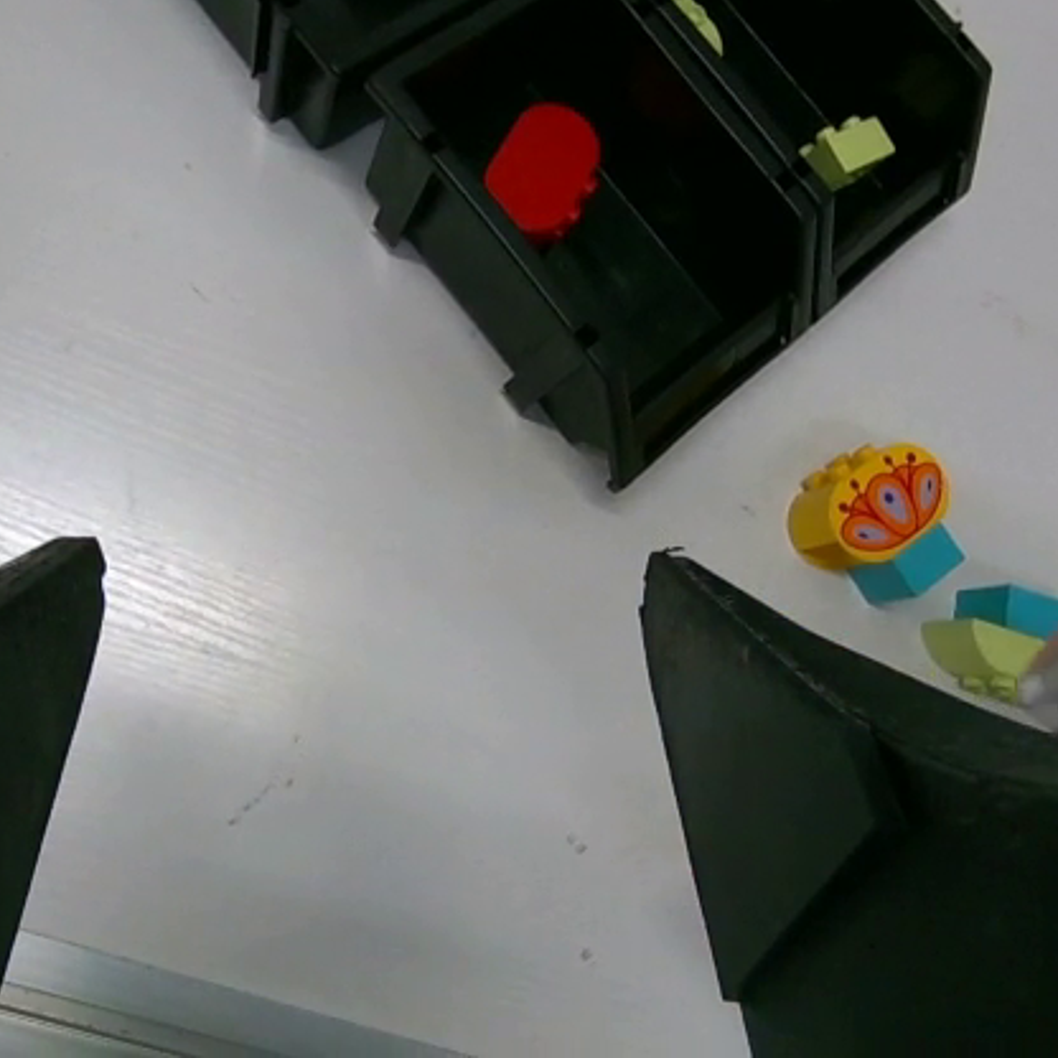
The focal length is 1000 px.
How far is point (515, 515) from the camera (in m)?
0.417
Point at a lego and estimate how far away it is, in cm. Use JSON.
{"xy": [868, 504], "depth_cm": 41.6}
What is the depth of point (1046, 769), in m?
0.067
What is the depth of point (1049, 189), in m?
0.516
